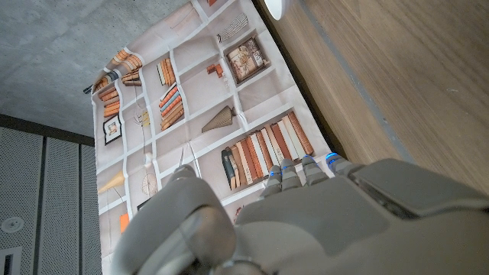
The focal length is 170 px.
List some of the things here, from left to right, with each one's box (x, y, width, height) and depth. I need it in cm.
- bookshelf print fabric backdrop: [92, 0, 238, 274], 68.7 cm
- white round object: [144, 152, 8, 16], 64.1 cm

